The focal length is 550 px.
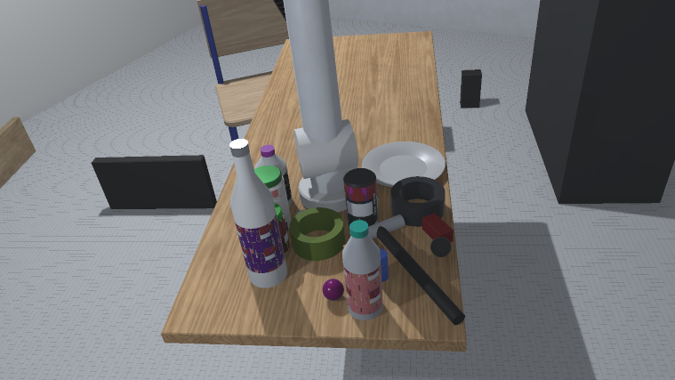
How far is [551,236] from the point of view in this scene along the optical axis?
7.291 ft

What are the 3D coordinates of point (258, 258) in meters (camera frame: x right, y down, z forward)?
(-0.145, 0.125, 1.002)

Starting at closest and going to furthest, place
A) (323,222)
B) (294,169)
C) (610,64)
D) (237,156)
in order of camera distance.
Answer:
(237,156), (323,222), (294,169), (610,64)

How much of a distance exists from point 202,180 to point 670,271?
190.1 cm

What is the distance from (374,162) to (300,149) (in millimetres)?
268

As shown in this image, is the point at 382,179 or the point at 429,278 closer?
the point at 429,278

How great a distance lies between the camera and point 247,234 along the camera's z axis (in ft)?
3.182

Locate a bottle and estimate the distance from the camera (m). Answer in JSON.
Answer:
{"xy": [256, 222], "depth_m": 0.952}

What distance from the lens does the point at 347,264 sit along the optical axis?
90.0cm

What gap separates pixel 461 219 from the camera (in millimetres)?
2351

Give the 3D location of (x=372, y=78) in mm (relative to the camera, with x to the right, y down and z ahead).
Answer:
(108, -348, 1735)

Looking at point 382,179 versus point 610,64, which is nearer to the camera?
point 382,179

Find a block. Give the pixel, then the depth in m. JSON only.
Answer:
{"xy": [437, 227], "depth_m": 1.098}

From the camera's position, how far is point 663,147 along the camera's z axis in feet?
7.108

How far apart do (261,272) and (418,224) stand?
34.5cm

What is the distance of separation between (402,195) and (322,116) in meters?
0.253

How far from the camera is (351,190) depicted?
3.588 feet

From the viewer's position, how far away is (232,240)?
1168 millimetres

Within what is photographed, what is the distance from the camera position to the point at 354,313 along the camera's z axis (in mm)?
966
